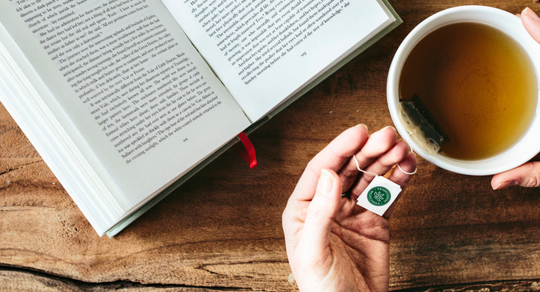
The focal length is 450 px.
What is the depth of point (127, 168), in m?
0.32
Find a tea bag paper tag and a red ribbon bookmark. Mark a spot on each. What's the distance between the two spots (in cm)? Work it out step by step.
Tea bag paper tag: at (379, 195), depth ≈ 31.2 cm
Red ribbon bookmark: at (247, 150), depth ≈ 35.7 cm
Offset in the image plane ≈ 9.8 cm
Depth offset = 35.7 - 31.2 = 4.5 cm
Total distance = sqrt(offset in the image plane^2 + depth offset^2) = sqrt(9.8^2 + 4.5^2) = 10.8 cm
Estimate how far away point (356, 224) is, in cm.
33.9
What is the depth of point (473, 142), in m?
0.34
